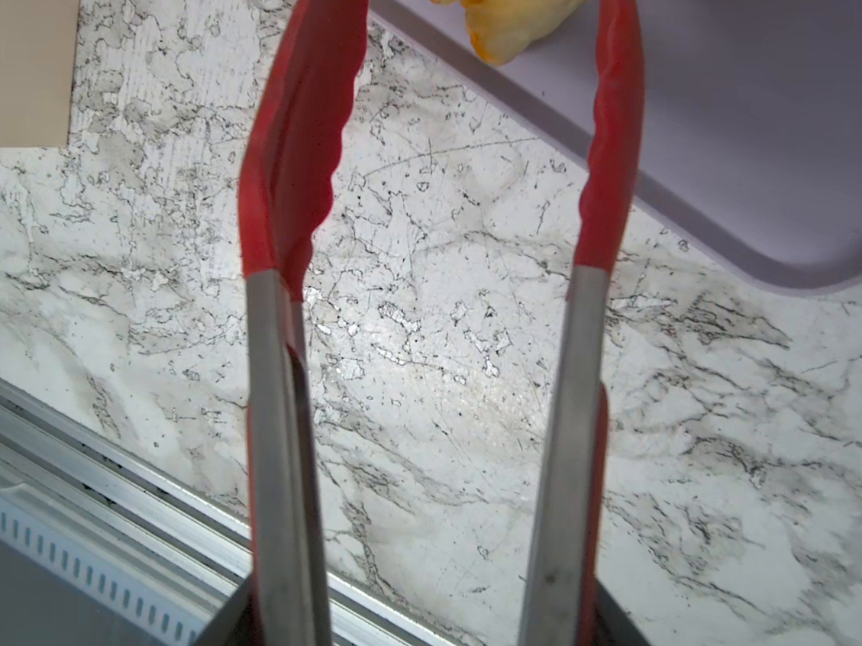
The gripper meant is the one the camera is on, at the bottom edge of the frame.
<question>How far should the end effector advance along its axis to be level with the lilac tray at column 849, row 73 in meters? A rough figure will do.</question>
<answer>0.13</answer>
<question>What's the planar correction from the current tool axis to the lilac tray at column 849, row 73 in meters? A rough figure will do. Positive means left and down.</question>
<answer>[-0.14, -0.08]</answer>
